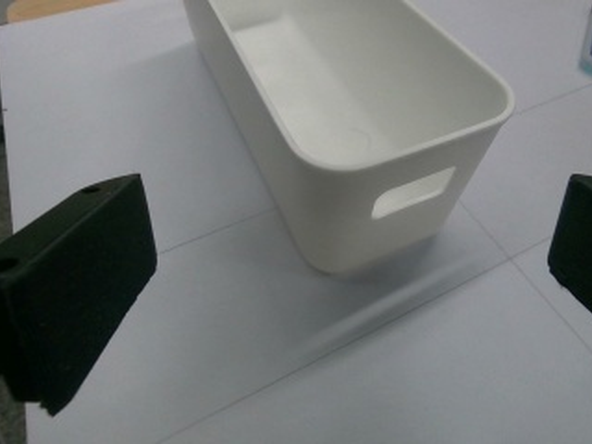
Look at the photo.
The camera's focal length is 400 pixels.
Could you check which is nearer to the camera, the point at (111, 357) or the point at (41, 148)?
Answer: I'd say the point at (111, 357).
Give an estimate of the distance between the point at (472, 130) and the point at (41, 148).
Answer: Best guess: 27.7 cm.
Which is at less depth: the point at (308, 86) or the point at (472, 130)?
Answer: The point at (472, 130), by the look of it.
Roughly how much farther back than the point at (411, 65) is the point at (308, 89)?
Answer: Roughly 9.1 cm.
